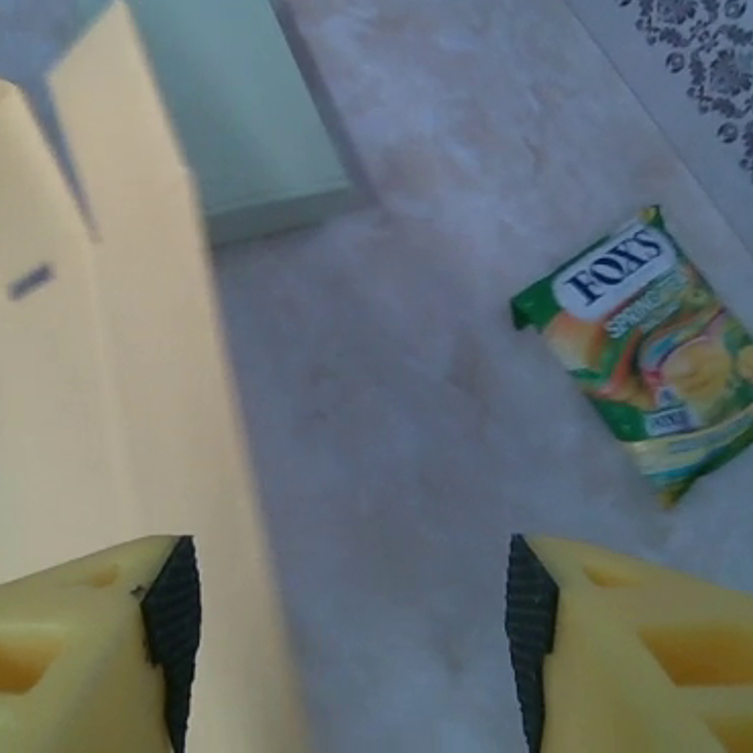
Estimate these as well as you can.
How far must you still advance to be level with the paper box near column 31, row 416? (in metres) 0.095
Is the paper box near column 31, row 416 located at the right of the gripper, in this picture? No.
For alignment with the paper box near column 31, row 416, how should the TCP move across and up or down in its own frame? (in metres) left: 0.080, down: 0.046
